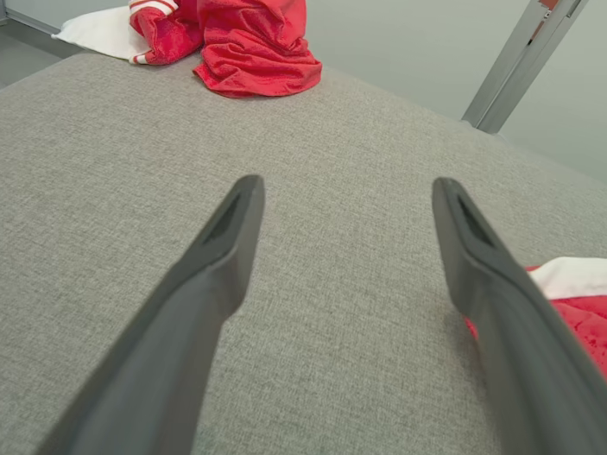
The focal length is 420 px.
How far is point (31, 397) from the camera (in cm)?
15.6
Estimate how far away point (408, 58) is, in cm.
73.9
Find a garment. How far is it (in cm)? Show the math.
Position in the image: (225, 3)
Edges: (129, 18), (305, 14)
Size in pixels = sqrt((305 - 129)**2 + (18 - 14)**2) = 176 px
Actual size ~ 15.3 cm
Depth = focal length * actual size / size in pixels = 420 * 15.3 / 176 = 36.5 cm
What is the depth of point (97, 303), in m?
0.188
